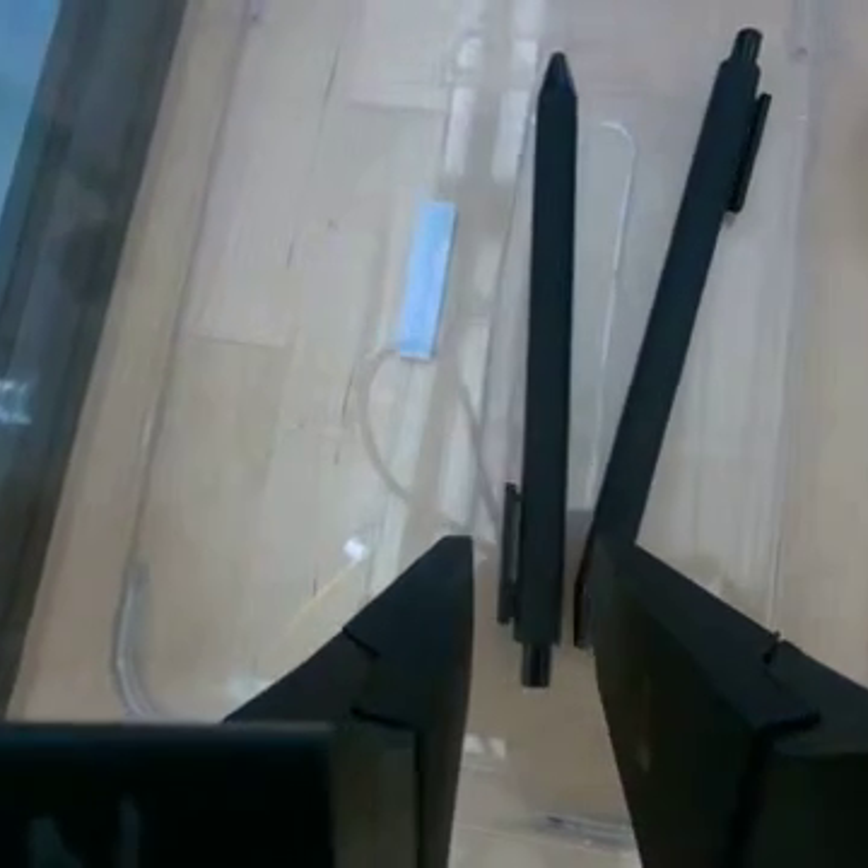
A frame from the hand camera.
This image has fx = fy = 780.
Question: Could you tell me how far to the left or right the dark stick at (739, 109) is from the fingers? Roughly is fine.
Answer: right by 54 millimeters

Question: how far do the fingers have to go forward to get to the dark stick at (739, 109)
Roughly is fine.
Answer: approx. 102 millimeters

